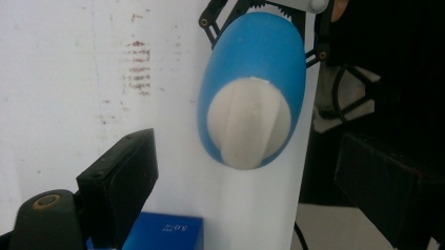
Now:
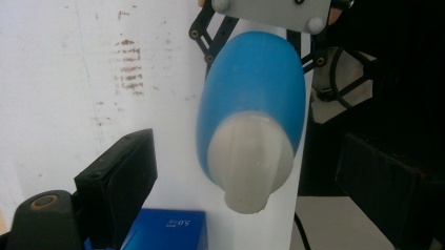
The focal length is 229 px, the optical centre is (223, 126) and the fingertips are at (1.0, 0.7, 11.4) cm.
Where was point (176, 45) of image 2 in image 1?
[185, 49]
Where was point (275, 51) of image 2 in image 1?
[279, 28]
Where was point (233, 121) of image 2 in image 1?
[233, 82]
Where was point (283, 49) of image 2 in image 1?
[287, 28]
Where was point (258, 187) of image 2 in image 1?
[254, 142]
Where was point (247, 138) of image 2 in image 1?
[247, 95]
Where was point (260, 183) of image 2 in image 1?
[256, 138]
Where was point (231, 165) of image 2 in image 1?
[230, 119]
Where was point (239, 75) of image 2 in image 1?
[242, 46]
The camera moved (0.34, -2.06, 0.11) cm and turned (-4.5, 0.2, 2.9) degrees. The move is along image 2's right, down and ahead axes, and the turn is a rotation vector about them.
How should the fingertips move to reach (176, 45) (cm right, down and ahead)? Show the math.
Same point in image 1: (185, 49)
Lens distortion: small
Corrected for the turn = (185, 49) rotated by (4.5, -0.2, -2.9) degrees = (179, 30)
Shift in y = 30 − 45 = -15 px
Pixels from centre = 30 − 126 = -96 px
Depth = (focal length × move down − pixels from centre × move ahead) ÷ shift = (229 × (-2.06) − (-96) × 0.11) ÷ (-15) = (-471.74 − (-10.56)) ÷ (-15) = -461.18 ÷ (-15) = 30.7 cm
Right of the camera = (x − centre x) × depth ÷ focal length = (176 − 223) × 30.7 ÷ 229 = -6.3 cm
Down from the camera = (y − centre y) × depth ÷ focal length = (45 − 126) × 30.7 ÷ 229 = -10.9 cm
Offset = (right, down, depth) − fingertips = (-6.3, -10.9, 30.7) − (1.0, 0.7, 11.4) = (-7.3, -11.6, 19.3) cm
Between the fingers? no
